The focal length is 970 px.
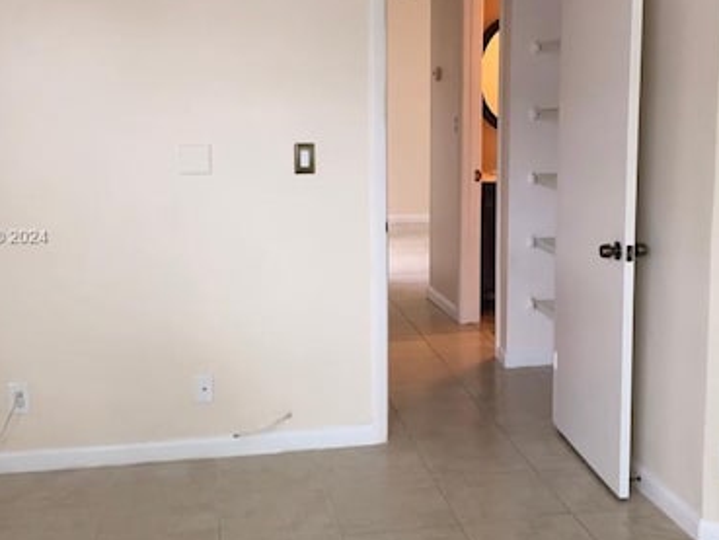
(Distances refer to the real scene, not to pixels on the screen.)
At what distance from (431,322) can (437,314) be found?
0.68 ft

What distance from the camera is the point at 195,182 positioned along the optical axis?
3.74 meters

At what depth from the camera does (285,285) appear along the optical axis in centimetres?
386

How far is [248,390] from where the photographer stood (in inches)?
154

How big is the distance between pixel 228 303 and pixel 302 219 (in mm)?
439

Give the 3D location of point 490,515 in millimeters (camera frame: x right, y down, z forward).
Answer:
(452, 847, 3345)

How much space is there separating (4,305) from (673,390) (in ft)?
8.05

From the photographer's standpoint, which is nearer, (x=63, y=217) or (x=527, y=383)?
(x=63, y=217)

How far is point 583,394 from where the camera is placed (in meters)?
3.72

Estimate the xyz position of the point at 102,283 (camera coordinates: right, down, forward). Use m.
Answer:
(-0.98, 0.05, 3.75)

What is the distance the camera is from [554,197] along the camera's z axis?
5001mm

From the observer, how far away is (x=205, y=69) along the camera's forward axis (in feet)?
12.0

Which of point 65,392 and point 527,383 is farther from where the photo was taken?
point 527,383

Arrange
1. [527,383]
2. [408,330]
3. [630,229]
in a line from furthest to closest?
[408,330] > [527,383] > [630,229]

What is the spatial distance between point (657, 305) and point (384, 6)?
5.10 ft

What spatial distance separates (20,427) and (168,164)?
115 cm

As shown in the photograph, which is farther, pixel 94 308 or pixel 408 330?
pixel 408 330

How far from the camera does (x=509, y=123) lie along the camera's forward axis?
4.94 meters

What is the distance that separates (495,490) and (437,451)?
17.2 inches

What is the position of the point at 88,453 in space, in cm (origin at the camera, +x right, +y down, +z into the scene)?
(-105, 71, 385)

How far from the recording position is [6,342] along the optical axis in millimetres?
3734

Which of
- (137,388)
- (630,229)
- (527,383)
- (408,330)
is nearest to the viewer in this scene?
(630,229)

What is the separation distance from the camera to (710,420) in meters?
3.01
